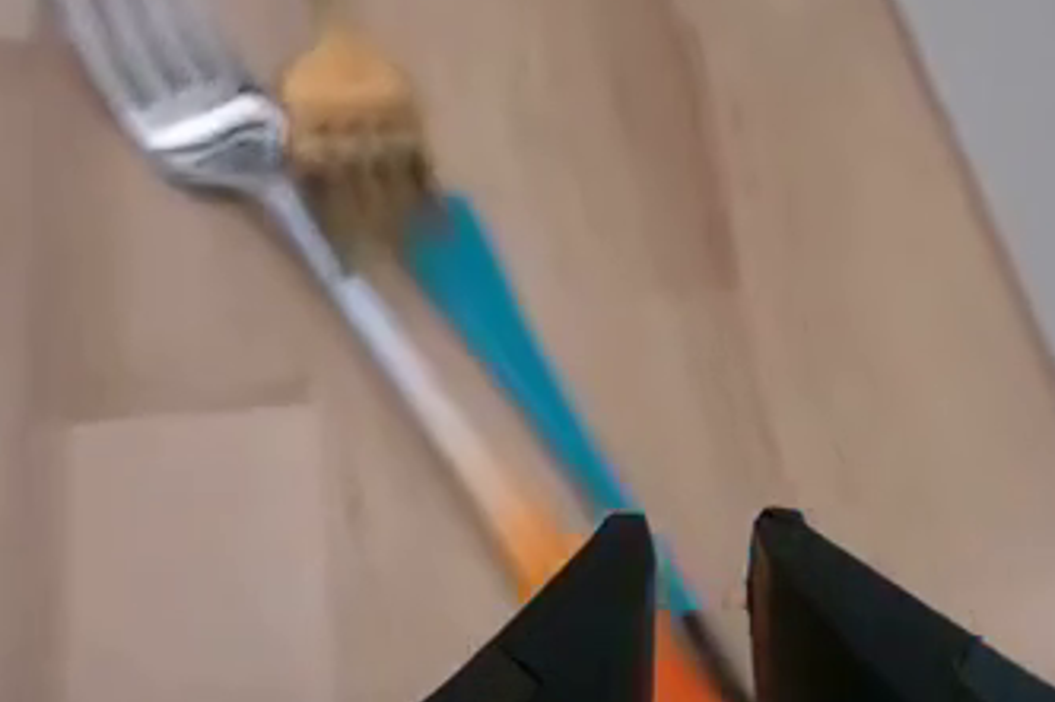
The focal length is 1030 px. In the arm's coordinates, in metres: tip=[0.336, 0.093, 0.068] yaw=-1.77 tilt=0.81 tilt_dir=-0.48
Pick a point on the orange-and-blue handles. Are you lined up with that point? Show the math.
Orange-and-blue handles: at (535, 541)
Spot straight below the gripper: (537, 662)
Error right in the image ≈ -0.002 m
Error up in the image ≈ 0.022 m
Image right, in the arm's axes = (cos(yaw), sin(yaw)) = (cos(-1.77), sin(-1.77)) = (-0.198, -0.980)
Image up, in the arm's axes = (-sin(yaw), cos(yaw)) = (0.980, -0.198)
Move = error right * image right + error up * image up = -0.002 * (-0.198, -0.980) + 0.022 * (0.980, -0.198) = (0.022, -0.002) m
New position = tip + move = (0.336, 0.093) + (0.022, -0.002) = (0.358, 0.091) m
Length of the move = sqrt(0.022^2 + (-0.002)^2) = 0.022 m
Lined up (within 0.02 m)? 0.022 >= 0.02, so no
